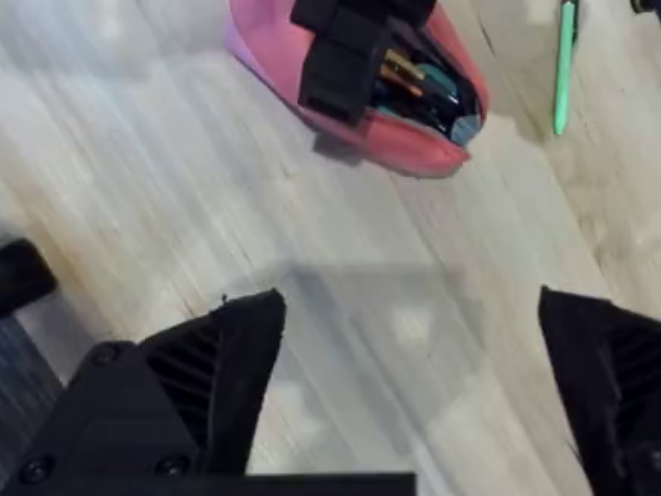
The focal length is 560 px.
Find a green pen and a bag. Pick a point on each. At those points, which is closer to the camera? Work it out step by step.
Green pen: at (562, 54), depth: about 49.6 cm
Bag: at (386, 128), depth: about 42.9 cm
Depths: 42.9 < 49.6
Answer: bag
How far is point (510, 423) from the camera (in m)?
0.523
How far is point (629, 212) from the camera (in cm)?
52.8
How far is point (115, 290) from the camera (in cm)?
45.0
